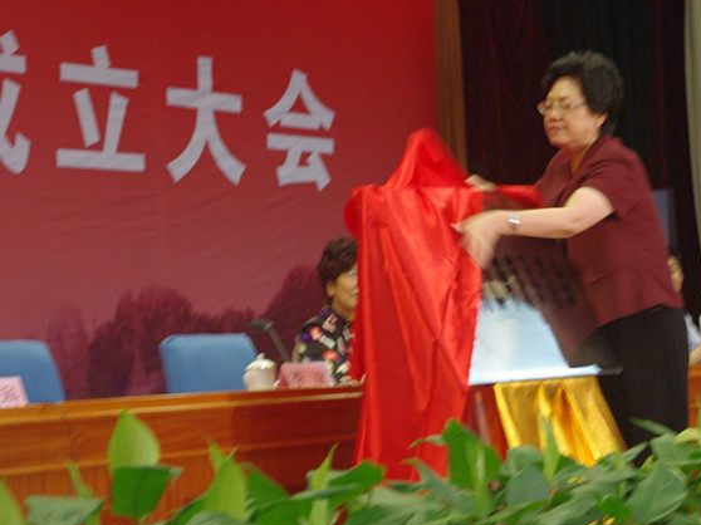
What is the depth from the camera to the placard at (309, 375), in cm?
645.0
